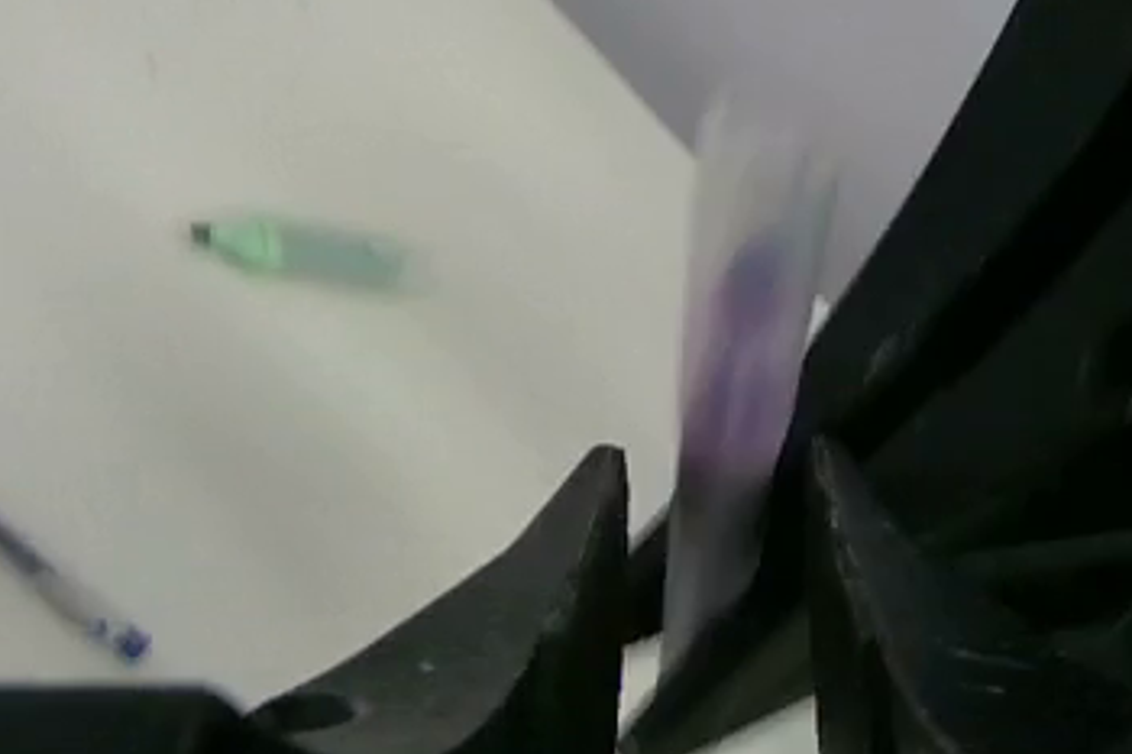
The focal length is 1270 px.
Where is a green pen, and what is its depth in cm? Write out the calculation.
Location: (266, 244)
Edges: (191, 235), (405, 266)
Size in the image = √((405 − 191)² + (266 − 235)²) = 216 px
Real size ≈ 9.0 cm
Distance from the camera = focal length × real size ÷ size in the image = 1270 × 9.0 ÷ 216 = 52.9 cm
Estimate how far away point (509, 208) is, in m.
0.617
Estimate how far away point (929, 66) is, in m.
0.759
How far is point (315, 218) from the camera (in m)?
0.525
